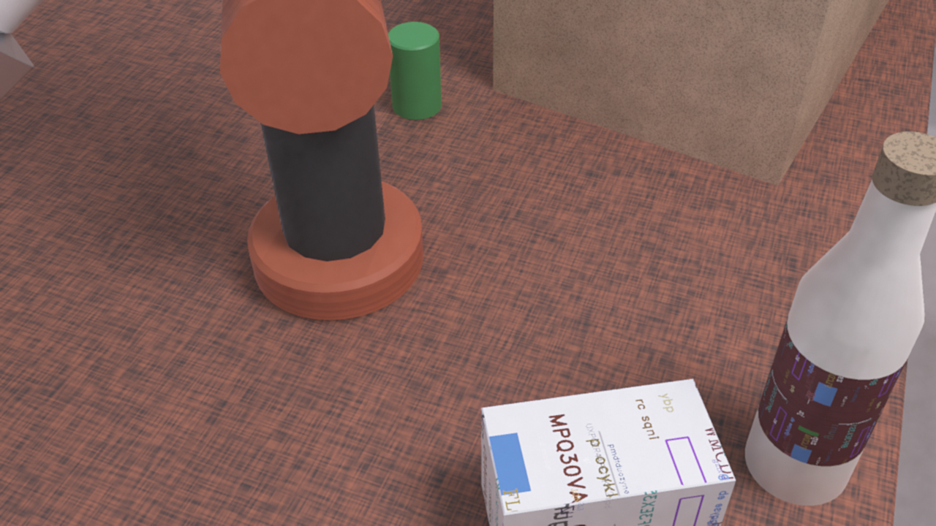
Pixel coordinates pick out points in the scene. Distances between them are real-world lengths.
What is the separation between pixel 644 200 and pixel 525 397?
0.215m

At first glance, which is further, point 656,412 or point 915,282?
point 656,412

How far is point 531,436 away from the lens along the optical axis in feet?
1.611

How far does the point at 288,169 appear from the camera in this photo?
59.3cm

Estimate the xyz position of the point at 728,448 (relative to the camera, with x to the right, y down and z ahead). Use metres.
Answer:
(0.157, 0.112, 0.574)

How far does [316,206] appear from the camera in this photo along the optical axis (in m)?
0.609

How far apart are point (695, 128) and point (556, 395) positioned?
0.275 meters

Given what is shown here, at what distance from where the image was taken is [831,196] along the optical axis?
73.8 cm

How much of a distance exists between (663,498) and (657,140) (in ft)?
1.263

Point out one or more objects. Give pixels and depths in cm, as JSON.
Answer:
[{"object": "cylinder", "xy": [415, 70], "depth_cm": 78.1}, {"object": "bottle", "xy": [847, 334], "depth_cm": 45.0}]

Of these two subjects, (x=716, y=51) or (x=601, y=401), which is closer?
(x=601, y=401)

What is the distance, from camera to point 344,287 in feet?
2.065

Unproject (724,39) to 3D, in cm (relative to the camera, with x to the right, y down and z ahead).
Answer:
(18.7, -16.3, 69.6)

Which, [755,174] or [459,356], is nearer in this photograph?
[459,356]

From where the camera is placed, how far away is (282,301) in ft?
2.127

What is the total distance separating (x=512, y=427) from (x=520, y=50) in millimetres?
407

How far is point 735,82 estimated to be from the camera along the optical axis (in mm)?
713

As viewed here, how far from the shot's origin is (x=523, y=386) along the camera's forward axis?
2.000ft
